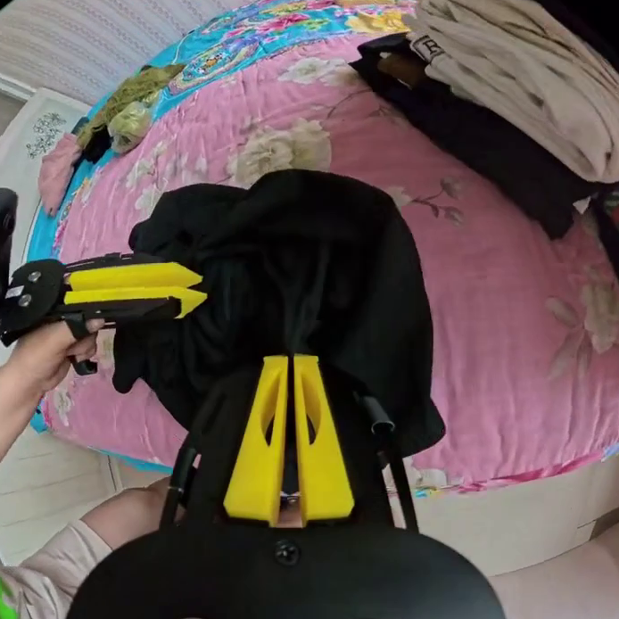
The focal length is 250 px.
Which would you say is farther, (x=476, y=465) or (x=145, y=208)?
(x=145, y=208)

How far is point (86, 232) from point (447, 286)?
2.698ft

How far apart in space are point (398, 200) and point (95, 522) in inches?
27.97

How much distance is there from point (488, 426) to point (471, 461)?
4.2cm

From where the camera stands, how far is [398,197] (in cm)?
28.0

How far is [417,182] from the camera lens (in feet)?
0.91

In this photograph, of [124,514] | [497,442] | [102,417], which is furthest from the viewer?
[102,417]

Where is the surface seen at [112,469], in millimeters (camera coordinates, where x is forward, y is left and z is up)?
(1077, 1286, -992)

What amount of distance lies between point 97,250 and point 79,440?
1.583 feet

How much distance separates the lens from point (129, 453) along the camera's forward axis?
0.34 metres

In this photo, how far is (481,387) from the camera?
214 millimetres

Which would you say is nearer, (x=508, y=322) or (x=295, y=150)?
(x=508, y=322)

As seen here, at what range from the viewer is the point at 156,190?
43.4 centimetres

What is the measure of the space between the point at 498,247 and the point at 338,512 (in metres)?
0.30

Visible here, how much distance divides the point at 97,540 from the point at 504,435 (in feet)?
2.09

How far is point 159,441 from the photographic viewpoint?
1.022ft

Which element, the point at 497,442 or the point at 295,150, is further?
the point at 295,150

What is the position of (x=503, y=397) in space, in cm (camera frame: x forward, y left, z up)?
(20.6, -20.3, -7.9)

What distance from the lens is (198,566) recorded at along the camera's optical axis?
0.03 metres

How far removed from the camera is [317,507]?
0.166ft

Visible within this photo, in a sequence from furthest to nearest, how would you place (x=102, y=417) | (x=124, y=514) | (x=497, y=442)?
1. (x=102, y=417)
2. (x=124, y=514)
3. (x=497, y=442)

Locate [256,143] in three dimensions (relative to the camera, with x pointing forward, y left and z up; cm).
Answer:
(37.4, 8.0, 28.3)

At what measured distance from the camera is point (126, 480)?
3.502 feet
